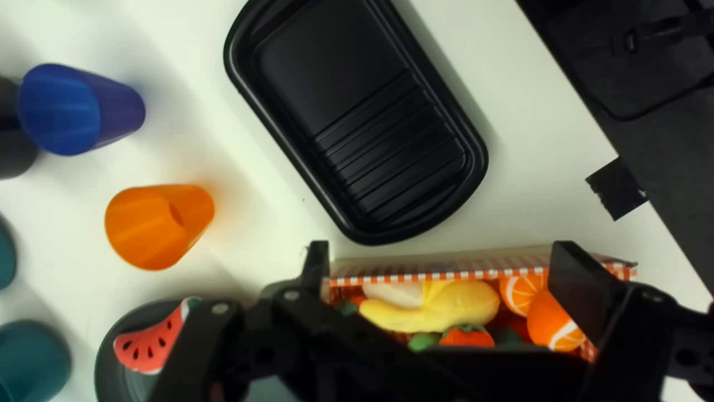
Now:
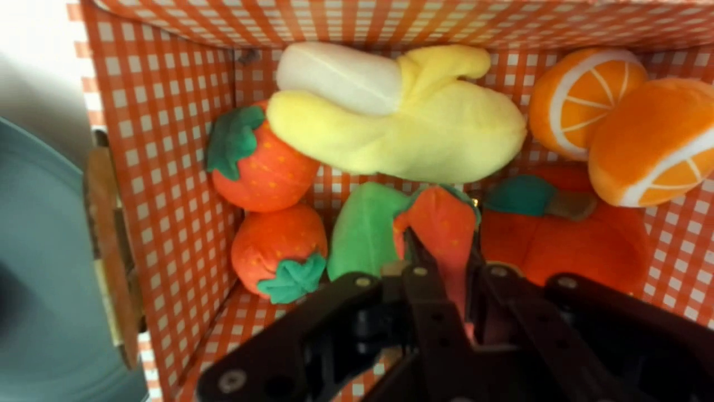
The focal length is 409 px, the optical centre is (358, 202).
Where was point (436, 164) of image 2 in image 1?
[446, 328]
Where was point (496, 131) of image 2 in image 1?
[477, 307]
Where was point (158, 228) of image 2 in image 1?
hidden
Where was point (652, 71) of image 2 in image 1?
hidden
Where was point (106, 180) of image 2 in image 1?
hidden
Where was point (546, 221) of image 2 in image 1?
hidden
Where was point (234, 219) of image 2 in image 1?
hidden
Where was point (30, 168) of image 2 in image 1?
hidden
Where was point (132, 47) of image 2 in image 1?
hidden
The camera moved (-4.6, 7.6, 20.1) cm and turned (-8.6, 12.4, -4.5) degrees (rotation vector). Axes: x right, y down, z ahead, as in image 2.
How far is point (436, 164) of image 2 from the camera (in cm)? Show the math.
Same point in image 1: (446, 328)
Lens distortion: small
Without the rotation = (446, 328) rotated by (8.6, -12.4, 4.5) degrees = (347, 264)
Parallax in y = 264 - 164 = 100 px
Pixels from centre = 264 - 202 = 62 px
Depth = (focal length * move down - pixels from centre * move ahead) / parallax = (409 * 7.6 - 62 * 20.1) / 100 = (3108.4 - 1246.2) / 100 = 1862.2 / 100 = 18.6 cm
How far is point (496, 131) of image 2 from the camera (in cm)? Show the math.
Same point in image 1: (477, 307)
Lens distortion: small
Without the rotation = (477, 307) rotated by (8.6, -12.4, 4.5) degrees = (378, 246)
Parallax in x = 378 - 496 = -118 px
Pixels from centre = 378 - 358 = 20 px
Depth = (focal length * move right - pixels from centre * move ahead) / parallax = (409 * (-4.6) - 20 * 20.1) / (-118) = (-1881.4 - 402) / (-118) = -2283.4 / (-118) = 19.4 cm
